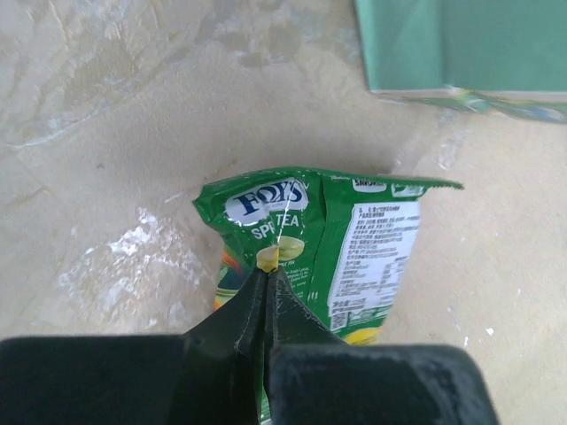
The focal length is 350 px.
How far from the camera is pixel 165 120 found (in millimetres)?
175

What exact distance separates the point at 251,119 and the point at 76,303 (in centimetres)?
13.9

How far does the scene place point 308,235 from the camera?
0.16 meters

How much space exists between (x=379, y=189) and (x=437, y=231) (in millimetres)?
86

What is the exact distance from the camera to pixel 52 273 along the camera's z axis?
18.1cm

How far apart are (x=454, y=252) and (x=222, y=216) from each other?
17.8 centimetres

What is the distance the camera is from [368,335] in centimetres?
20.6

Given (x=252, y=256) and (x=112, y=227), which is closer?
(x=252, y=256)

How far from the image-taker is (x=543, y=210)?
0.821ft

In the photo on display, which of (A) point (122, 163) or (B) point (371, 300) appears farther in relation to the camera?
(B) point (371, 300)

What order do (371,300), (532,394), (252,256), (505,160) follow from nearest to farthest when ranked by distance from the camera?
(252,256) → (371,300) → (505,160) → (532,394)

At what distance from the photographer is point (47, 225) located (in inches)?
6.87

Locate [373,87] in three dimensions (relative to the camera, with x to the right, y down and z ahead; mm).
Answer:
(48, -72, 192)

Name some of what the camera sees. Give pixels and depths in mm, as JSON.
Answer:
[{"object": "bag", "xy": [322, 235], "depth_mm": 165}]

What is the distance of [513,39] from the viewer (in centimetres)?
12.2

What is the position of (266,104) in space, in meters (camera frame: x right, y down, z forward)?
(-0.012, -0.059, 0.185)

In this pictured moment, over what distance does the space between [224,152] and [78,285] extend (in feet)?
0.35

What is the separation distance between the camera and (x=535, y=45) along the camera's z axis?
0.12 meters
